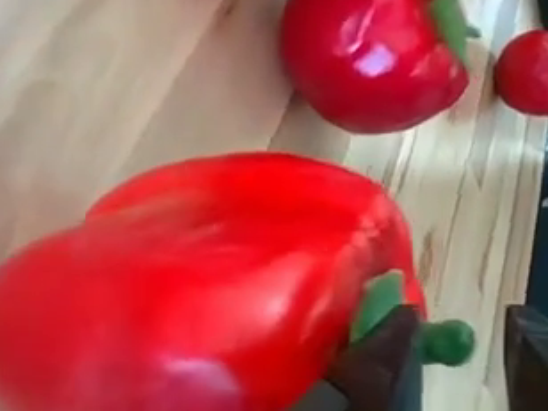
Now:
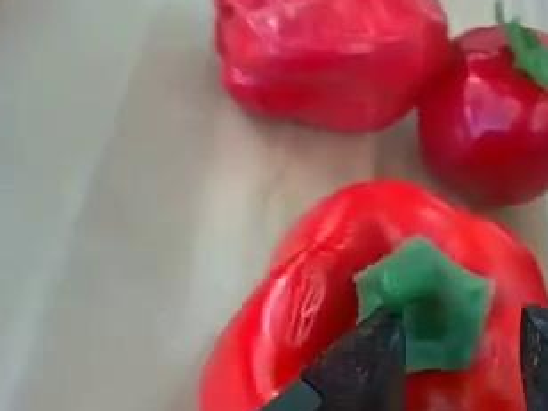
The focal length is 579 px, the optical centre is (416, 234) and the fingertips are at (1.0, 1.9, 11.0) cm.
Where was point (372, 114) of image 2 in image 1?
out of view
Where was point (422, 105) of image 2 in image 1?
out of view
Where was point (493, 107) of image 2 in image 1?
[394, 28]
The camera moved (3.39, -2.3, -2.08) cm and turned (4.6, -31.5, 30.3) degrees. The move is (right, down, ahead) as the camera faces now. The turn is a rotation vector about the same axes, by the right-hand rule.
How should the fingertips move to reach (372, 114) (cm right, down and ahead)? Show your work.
Match in image 1: out of view, so can't triangulate
Depth by eye ≈ 20.3 cm
Right of the camera = (x − centre x) × depth / focal length = (372 − 416) × 20.3 / 579 = -1.5 cm
Down from the camera = (y − centre y) × depth / focal length = (114 − 234) × 20.3 / 579 = -4.2 cm
From the fingertips = (right, down, depth) − fingertips = (-1.5, -4.2, 20.3) − (1.0, 1.9, 11.0) = (-2.5, -6.1, 9.3) cm
Would the fingertips close on that exact spot? no
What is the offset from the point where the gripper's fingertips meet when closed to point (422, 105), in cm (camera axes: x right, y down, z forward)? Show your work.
Match in image 1: out of view, so can't triangulate
Depth by eye ≈ 21.3 cm
Right of the camera = (x − centre x) × depth / focal length = (422 − 416) × 21.3 / 579 = 0.2 cm
Down from the camera = (y − centre y) × depth / focal length = (105 − 234) × 21.3 / 579 = -4.7 cm
From the fingertips = (right, down, depth) − fingertips = (0.2, -4.7, 21.3) − (1.0, 1.9, 11.0) = (-0.8, -6.6, 10.3) cm
Would the fingertips close on that exact spot? no
